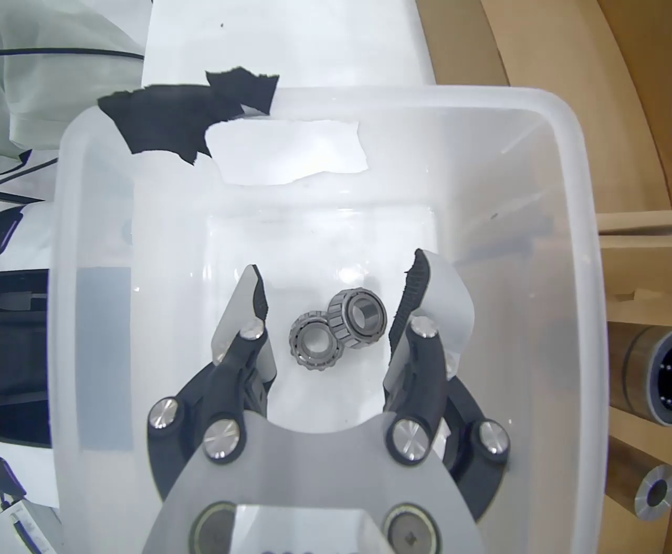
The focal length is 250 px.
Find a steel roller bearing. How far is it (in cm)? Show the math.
Pixel: (355, 314)
Edges: (344, 290), (369, 344)
Size in the image = √((369 - 344)² + (344 - 290)²) = 60 px
Actual size ≈ 3.5 cm
Distance = focal length × actual size / size in the image = 250 × 3.5 / 60 = 14.6 cm
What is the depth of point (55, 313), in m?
0.081
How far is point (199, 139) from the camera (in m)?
0.102
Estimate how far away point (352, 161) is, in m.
0.125
